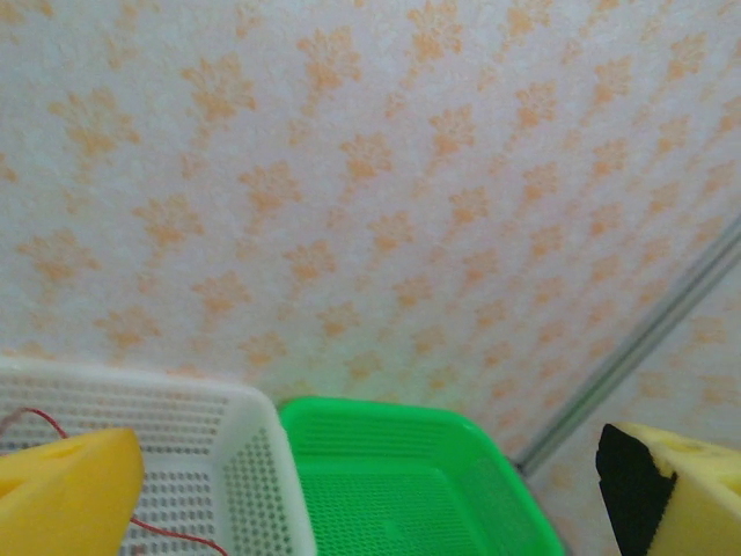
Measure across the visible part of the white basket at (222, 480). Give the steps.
Actual span ≈ 14.5 cm
Opposite edges: (148, 523), (168, 377)
Span in pixels = √((168 − 148)² + (523 − 377)²) = 147 px
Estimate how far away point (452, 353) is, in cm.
65.5
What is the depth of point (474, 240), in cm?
54.3
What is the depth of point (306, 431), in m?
0.593
